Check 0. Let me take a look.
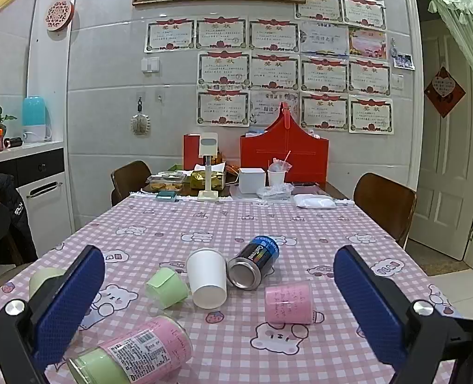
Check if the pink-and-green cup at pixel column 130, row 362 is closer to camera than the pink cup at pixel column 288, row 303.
yep

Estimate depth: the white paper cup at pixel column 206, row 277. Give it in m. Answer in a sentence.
The depth is 0.43 m.

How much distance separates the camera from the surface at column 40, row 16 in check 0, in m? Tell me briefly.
1.29 m, roughly.

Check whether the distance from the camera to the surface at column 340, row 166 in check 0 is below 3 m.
yep

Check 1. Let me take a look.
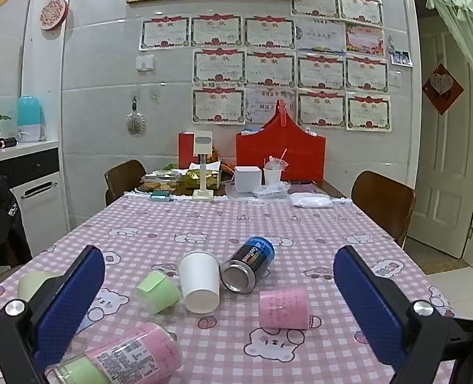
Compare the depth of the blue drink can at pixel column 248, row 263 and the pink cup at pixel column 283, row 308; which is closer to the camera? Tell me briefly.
The pink cup, by the look of it.

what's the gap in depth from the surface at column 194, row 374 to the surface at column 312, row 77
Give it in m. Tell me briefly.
1.09 m more distance.

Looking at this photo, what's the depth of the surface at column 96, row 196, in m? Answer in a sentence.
I'd estimate 1.59 m.

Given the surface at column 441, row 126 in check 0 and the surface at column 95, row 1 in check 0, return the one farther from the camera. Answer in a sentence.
It would be the surface at column 441, row 126 in check 0.

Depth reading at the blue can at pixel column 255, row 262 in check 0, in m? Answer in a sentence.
I'd estimate 0.47 m.

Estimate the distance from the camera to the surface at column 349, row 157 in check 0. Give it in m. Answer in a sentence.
The depth is 1.49 m.

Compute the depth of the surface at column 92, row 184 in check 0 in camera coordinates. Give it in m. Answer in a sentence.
That's 1.59 m.

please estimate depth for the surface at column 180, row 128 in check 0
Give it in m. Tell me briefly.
Approximately 1.49 m.

